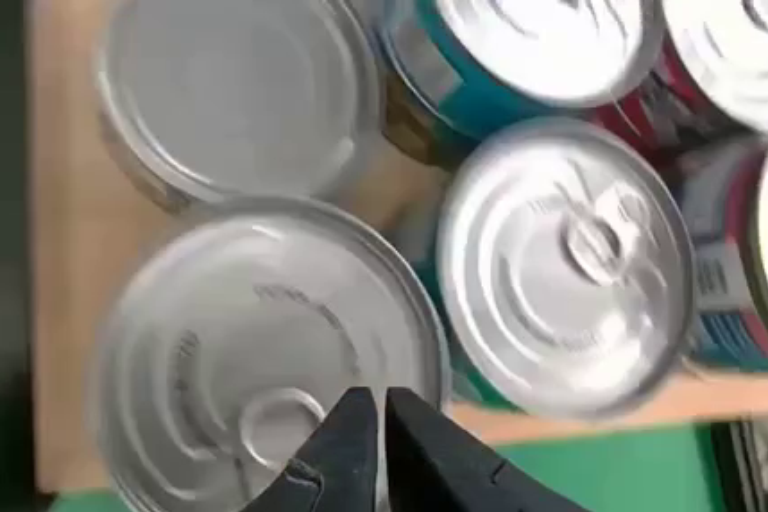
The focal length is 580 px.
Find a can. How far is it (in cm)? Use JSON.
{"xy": [273, 314], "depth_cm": 14.7}
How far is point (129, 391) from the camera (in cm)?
13.6
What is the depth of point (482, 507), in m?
0.06
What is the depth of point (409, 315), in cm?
15.3
